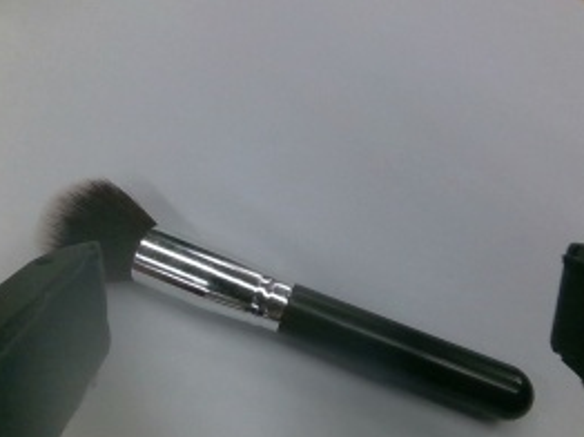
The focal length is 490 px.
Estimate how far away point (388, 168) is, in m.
0.19
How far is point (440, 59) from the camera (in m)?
0.22
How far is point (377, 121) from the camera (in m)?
0.20
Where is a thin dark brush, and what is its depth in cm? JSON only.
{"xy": [99, 215], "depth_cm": 15.2}
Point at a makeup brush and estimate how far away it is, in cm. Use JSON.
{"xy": [455, 377], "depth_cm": 14.4}
